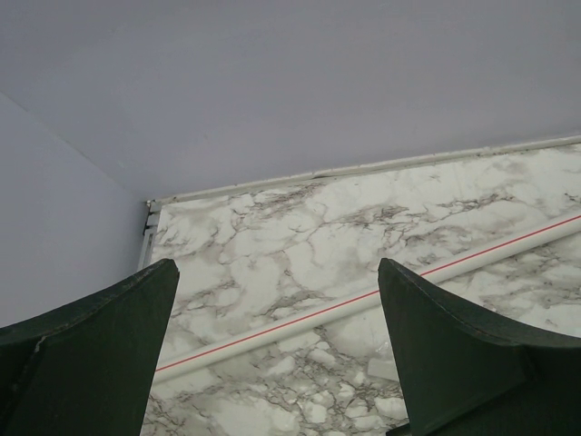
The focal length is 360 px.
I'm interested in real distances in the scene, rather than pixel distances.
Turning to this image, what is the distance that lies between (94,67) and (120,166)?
0.209 metres

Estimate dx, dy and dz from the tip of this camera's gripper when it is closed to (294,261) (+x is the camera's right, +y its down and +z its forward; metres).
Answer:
(0.008, 0.040, 0.392)

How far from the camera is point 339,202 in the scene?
1.861 ft

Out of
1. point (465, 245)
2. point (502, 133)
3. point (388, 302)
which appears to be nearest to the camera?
point (388, 302)

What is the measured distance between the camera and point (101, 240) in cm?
59.3

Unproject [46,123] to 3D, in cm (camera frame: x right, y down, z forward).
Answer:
(-36.2, -14.4, 51.6)

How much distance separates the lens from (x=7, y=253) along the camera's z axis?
1.452 ft

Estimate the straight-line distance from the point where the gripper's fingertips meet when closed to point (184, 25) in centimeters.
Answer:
34.1

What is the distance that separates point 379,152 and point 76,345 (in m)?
0.537

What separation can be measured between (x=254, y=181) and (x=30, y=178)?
330mm

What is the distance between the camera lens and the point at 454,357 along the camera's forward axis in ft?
0.263

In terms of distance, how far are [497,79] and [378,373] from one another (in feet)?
1.282

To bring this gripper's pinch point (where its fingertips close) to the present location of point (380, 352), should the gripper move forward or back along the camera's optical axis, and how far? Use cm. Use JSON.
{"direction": "forward", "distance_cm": 29.7}

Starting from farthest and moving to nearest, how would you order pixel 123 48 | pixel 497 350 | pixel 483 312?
pixel 123 48 → pixel 483 312 → pixel 497 350

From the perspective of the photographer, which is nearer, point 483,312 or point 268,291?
point 483,312

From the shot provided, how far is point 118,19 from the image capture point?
0.372 meters

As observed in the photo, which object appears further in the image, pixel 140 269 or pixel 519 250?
pixel 140 269

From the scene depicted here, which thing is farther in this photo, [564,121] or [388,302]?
[564,121]

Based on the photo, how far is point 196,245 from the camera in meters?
0.605

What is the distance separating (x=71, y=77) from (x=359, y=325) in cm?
48.5

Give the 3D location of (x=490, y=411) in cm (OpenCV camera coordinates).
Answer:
(3.8, 3.7, 6.8)

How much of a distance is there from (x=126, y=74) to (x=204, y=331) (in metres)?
0.365

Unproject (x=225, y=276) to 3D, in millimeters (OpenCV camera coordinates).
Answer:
(-107, 85, 562)

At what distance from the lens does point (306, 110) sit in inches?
19.26

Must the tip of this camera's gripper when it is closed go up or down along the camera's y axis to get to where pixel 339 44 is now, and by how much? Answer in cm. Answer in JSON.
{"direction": "up", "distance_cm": 21.9}

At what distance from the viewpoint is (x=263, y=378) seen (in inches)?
18.66

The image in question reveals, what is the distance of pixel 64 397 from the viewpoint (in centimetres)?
7.6
